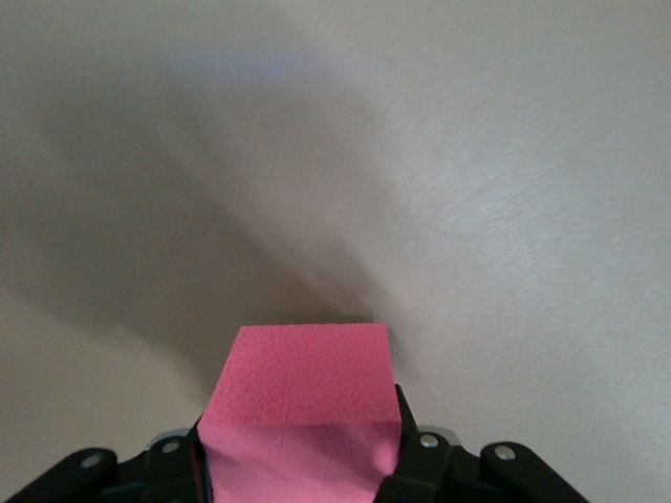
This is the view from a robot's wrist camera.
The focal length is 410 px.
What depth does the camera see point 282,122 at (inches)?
It's about 6.1 in away.

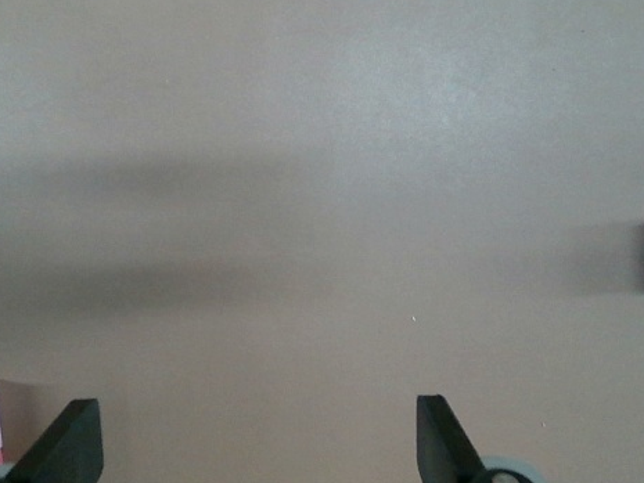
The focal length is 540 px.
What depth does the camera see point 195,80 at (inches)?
It's about 16.1 in away.

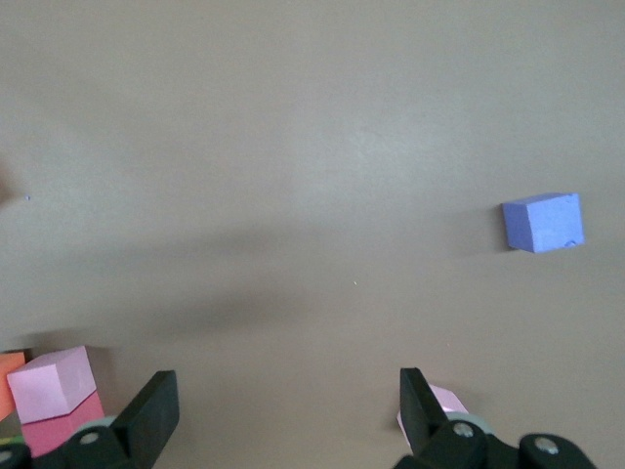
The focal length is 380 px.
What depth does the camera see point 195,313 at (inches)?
It's about 19.6 in away.

